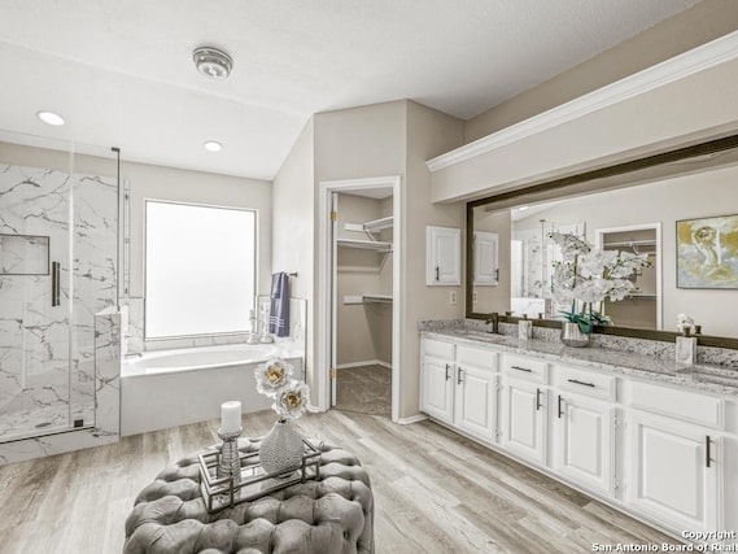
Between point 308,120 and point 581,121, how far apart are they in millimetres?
2357

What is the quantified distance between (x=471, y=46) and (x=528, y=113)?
0.88m

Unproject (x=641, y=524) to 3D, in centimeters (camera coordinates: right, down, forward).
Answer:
(139, 128, 190)

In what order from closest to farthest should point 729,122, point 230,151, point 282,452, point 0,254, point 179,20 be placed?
point 282,452 < point 729,122 < point 179,20 < point 0,254 < point 230,151

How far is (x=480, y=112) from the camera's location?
3423 mm

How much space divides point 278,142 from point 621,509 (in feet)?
13.2

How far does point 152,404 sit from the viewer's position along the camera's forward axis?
2.91 m

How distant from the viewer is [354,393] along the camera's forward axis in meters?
3.90

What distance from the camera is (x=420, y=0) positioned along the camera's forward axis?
2.03 metres

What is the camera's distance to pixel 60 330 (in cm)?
298

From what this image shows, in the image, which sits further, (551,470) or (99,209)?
(99,209)

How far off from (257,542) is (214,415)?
238 centimetres

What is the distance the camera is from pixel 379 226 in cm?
496

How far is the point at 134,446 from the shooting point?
2.63m

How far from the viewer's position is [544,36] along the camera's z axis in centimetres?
238

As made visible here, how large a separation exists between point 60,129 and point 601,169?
4.47 meters

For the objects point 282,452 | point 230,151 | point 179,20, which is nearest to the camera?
point 282,452

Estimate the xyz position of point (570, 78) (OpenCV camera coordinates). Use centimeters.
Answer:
(151, -150, 276)

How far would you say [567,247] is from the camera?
101 inches

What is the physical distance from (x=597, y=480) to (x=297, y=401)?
5.77 ft

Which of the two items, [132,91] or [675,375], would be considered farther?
[132,91]

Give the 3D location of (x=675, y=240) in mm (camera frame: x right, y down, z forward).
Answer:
(1807, -215, 2203)

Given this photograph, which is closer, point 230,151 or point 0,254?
point 0,254
